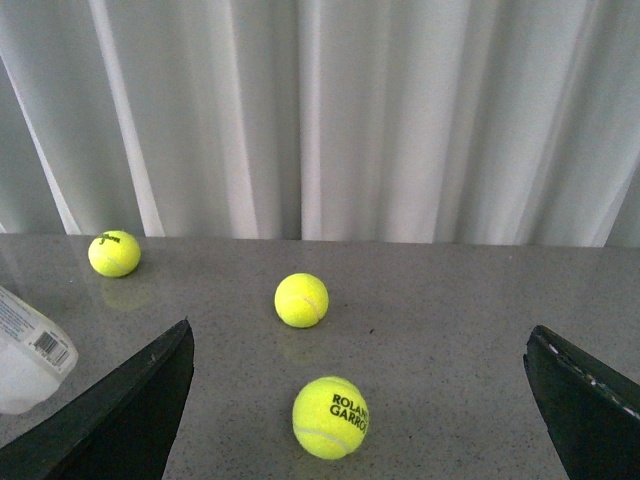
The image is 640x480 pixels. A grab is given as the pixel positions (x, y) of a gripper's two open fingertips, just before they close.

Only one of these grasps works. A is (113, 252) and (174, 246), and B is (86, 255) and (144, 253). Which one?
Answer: B

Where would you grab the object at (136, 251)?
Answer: [[82, 263], [147, 247]]

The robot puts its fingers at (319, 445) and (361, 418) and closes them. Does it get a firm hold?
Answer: No

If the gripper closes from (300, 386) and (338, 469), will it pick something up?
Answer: Yes

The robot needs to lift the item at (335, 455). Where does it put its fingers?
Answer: [[281, 417], [380, 422]]

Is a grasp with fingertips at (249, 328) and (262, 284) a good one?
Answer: No

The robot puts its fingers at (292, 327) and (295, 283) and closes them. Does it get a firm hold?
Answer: Yes

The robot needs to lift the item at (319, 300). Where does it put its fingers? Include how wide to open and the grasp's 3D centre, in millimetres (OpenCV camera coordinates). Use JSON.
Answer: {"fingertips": [[269, 301], [333, 300]], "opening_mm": 79, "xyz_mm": [-24, 70, 498]}

